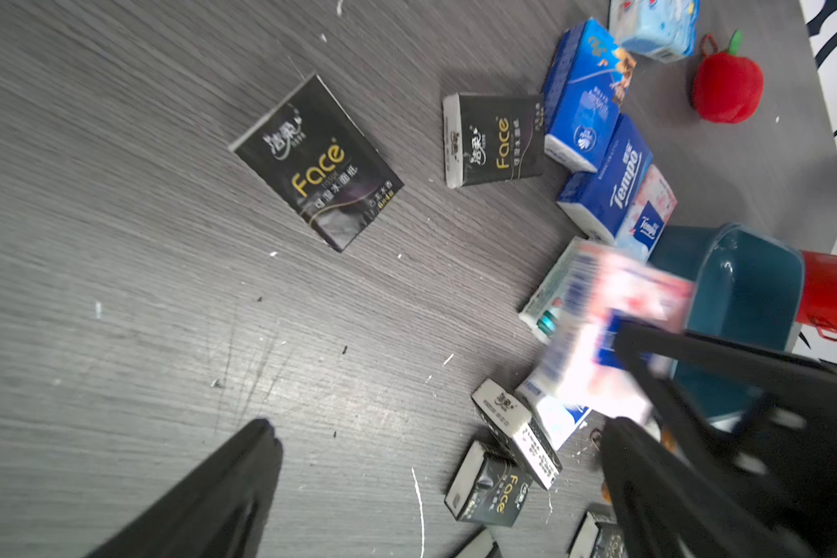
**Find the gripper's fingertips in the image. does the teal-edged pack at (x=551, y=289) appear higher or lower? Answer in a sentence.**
In the image, the teal-edged pack at (x=551, y=289) appears higher than the gripper's fingertips.

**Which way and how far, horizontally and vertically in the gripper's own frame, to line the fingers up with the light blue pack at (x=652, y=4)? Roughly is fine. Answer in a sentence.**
The alignment correction needed for the light blue pack at (x=652, y=4) in the gripper's own frame is 6in to the right and 5in up.

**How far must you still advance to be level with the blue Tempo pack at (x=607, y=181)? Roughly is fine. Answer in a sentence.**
The remaining forward travel before the fingers are even with the blue Tempo pack at (x=607, y=181) is 7in.

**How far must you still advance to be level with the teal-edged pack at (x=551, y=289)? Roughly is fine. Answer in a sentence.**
The remaining forward travel before the fingers are even with the teal-edged pack at (x=551, y=289) is 6in.

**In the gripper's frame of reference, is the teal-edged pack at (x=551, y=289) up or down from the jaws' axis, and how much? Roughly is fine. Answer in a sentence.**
The gripper's vertical error to the teal-edged pack at (x=551, y=289), expressed in its own frame, is 2in down.

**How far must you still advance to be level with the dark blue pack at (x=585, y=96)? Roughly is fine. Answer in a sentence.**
The remaining forward travel before the fingers are even with the dark blue pack at (x=585, y=96) is 7in.

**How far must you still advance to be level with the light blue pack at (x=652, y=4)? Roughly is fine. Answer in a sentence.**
The remaining forward travel before the fingers are even with the light blue pack at (x=652, y=4) is 8in.

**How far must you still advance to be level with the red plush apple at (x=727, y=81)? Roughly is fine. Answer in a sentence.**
The remaining forward travel before the fingers are even with the red plush apple at (x=727, y=81) is 10in.

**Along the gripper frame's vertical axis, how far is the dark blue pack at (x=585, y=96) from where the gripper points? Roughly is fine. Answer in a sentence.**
The TCP, moving up or down in the tool frame to center on the dark blue pack at (x=585, y=96), needs to go 3in up.

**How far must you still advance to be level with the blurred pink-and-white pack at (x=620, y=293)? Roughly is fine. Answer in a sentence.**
The remaining forward travel before the fingers are even with the blurred pink-and-white pack at (x=620, y=293) is 3in.

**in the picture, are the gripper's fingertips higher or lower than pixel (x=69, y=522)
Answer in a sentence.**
The gripper's fingertips are higher in the picture.

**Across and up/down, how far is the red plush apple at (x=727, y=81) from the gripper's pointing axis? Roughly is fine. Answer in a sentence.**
To line the gripper up with the red plush apple at (x=727, y=81) in its own frame, it should move 10in to the right and 3in up.

